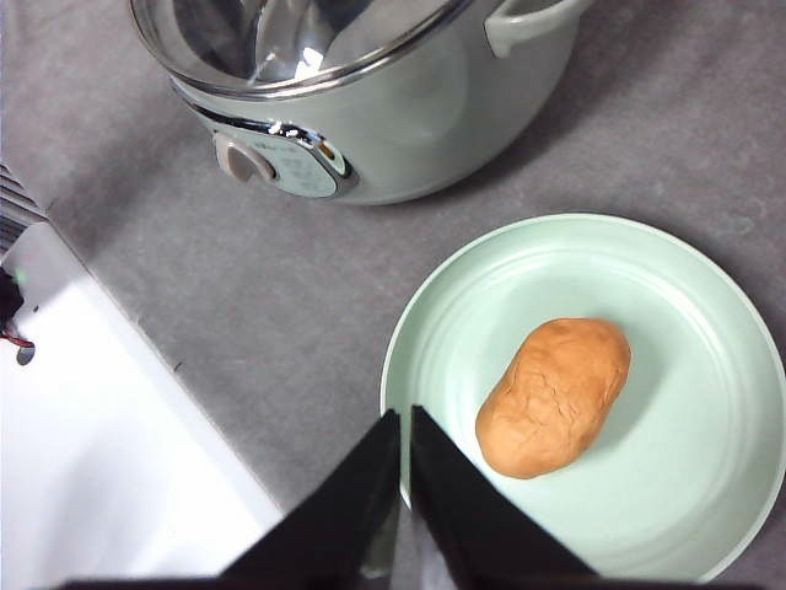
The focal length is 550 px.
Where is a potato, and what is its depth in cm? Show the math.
Position in the image: (544, 412)
Edge pixels: (504, 474), (605, 321)
Size in pixels = sqrt((605 - 504)^2 + (474 - 321)^2) = 183 px
Physical size ≈ 8.8 cm
Distance from the camera = focal length * physical size / size in pixels = 550 * 8.8 / 183 = 26.4 cm
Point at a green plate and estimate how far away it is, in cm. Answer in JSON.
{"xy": [672, 492], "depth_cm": 27.7}
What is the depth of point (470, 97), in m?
0.282
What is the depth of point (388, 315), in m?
0.359
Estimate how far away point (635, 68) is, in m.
0.351
